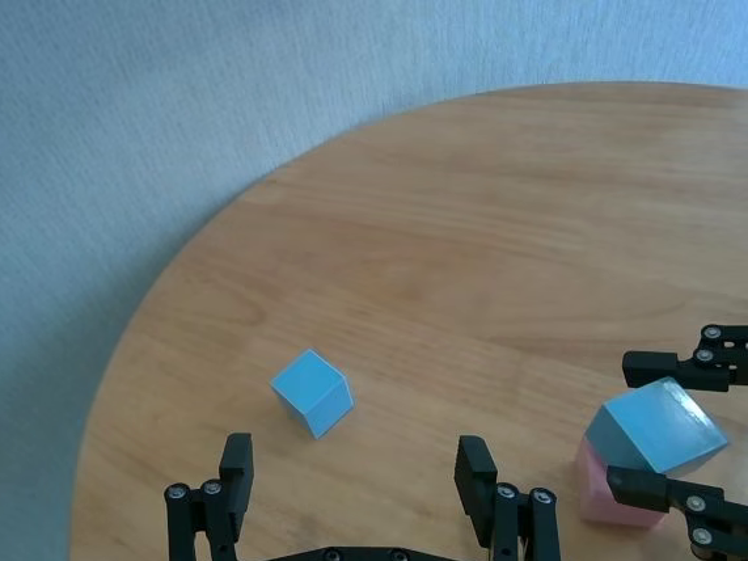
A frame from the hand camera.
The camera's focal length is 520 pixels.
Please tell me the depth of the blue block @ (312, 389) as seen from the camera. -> 27.4 centimeters.
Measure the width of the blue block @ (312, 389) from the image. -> 3.5 centimeters.
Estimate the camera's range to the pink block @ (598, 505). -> 21.8 centimeters.
